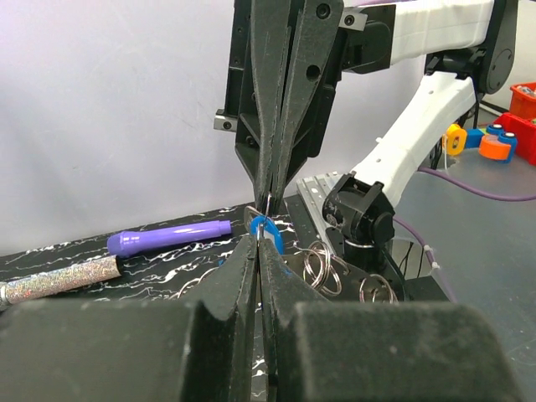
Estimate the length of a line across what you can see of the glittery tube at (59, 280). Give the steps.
True span: about 3.9 cm
Edge pixels: (57, 269), (62, 290)
Span in the image = sqrt((62 - 57)^2 + (290 - 269)^2) = 22 px
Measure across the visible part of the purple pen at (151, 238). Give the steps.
True span: about 23.0 cm
Edge pixels: (108, 248), (229, 221)
Span in the image = sqrt((229 - 108)^2 + (248 - 221)^2) = 124 px
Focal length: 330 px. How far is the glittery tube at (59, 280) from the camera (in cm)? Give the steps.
Distance = focal length * true span / span in the image = 330 * 3.9 / 22 = 58.5 cm
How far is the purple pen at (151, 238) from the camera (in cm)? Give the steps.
Distance = focal length * true span / span in the image = 330 * 23.0 / 124 = 61.2 cm
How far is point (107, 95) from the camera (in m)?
0.58
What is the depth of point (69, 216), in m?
0.72
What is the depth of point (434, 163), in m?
0.72
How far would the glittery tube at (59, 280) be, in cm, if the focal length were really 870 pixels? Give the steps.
Distance = focal length * true span / span in the image = 870 * 3.9 / 22 = 154.2 cm
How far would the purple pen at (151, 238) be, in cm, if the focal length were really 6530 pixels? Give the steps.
Distance = focal length * true span / span in the image = 6530 * 23.0 / 124 = 1211.2 cm
